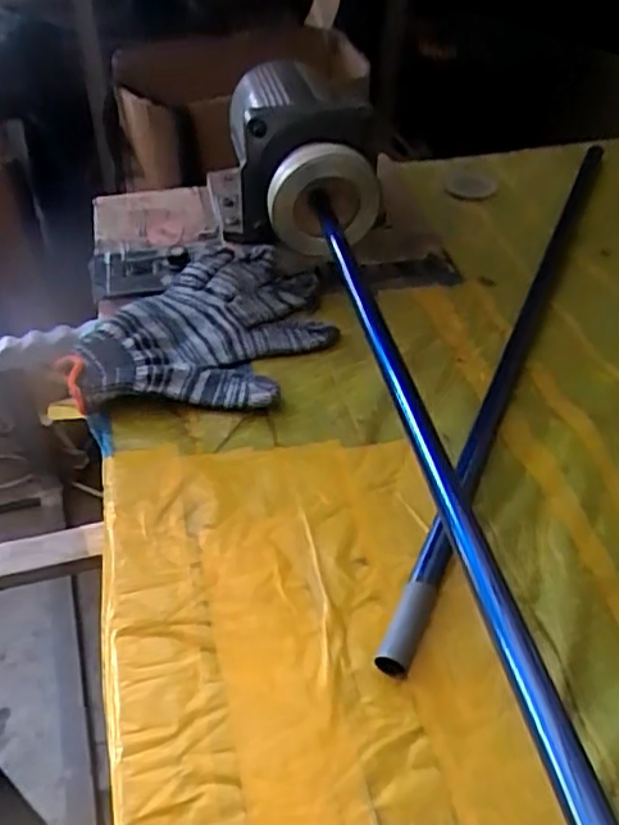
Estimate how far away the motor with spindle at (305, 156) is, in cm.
54.5
